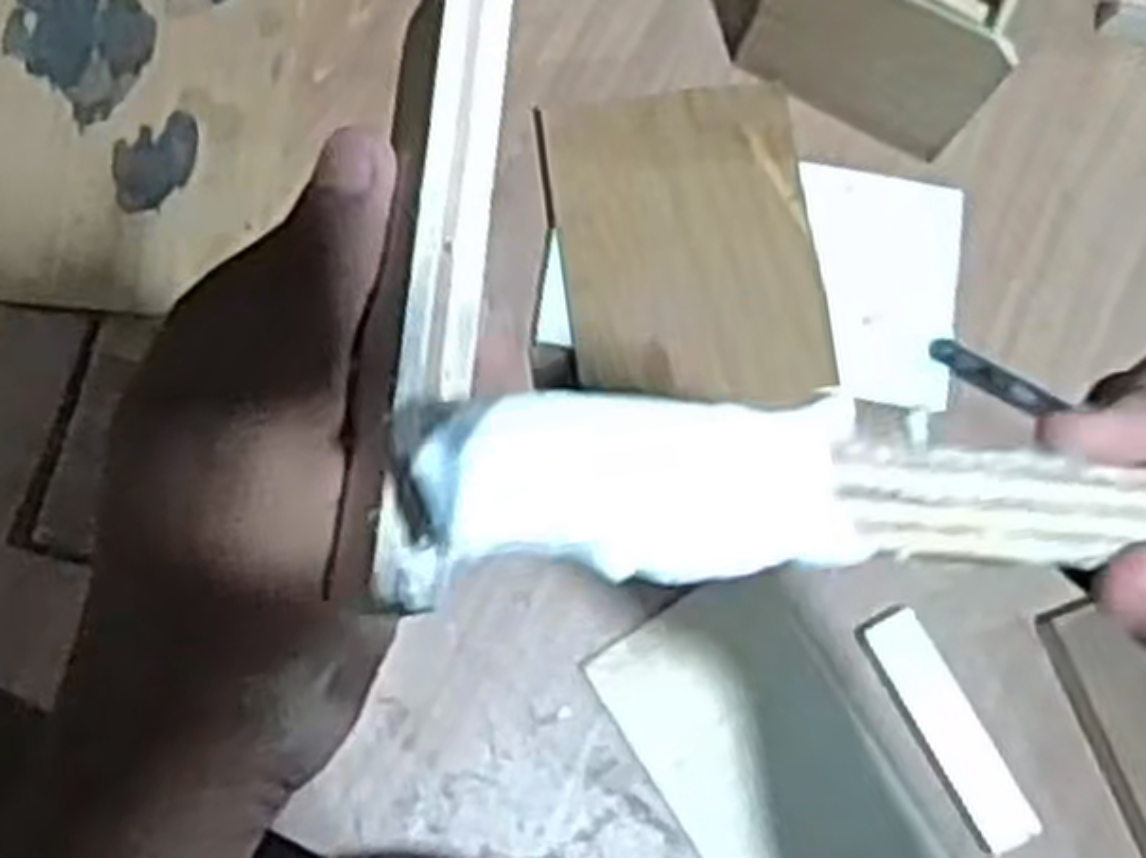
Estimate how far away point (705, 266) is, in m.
0.774
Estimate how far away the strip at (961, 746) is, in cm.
73.1
